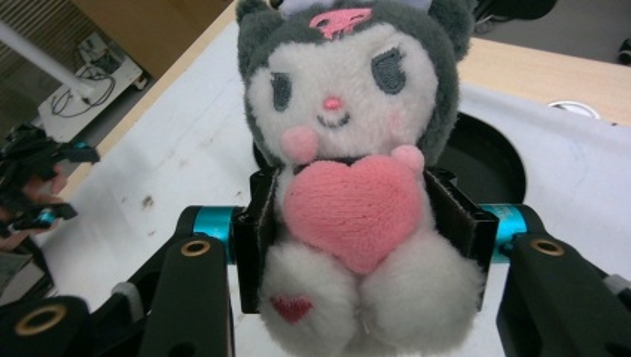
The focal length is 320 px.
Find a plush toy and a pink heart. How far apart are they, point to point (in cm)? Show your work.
Plush toy: at (371, 289), depth ≈ 7.2 cm
Pink heart: at (351, 204), depth ≈ 7.2 cm
Offset in the image plane ≈ 1.9 cm
Depth offset = 7.2 − 7.2 = 0.0 cm
Straight-line distance = √(offset in the image plane² + depth offset²) = √(1.9² + 0.0²) = 1.9 cm
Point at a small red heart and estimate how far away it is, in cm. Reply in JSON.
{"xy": [292, 308], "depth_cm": 7.3}
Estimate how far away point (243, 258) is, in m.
0.08
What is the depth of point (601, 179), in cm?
26.3
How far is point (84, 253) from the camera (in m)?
0.46
